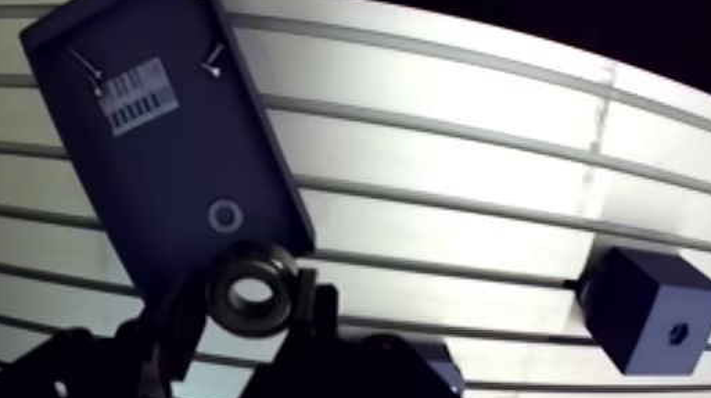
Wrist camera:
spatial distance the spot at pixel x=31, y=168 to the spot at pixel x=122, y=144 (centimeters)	8.2
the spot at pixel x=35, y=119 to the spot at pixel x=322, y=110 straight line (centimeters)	20.4
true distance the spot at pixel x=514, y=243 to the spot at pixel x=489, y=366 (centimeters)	10.8
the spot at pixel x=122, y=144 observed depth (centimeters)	32.7
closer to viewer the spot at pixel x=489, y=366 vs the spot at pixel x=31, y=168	spot at pixel x=31, y=168
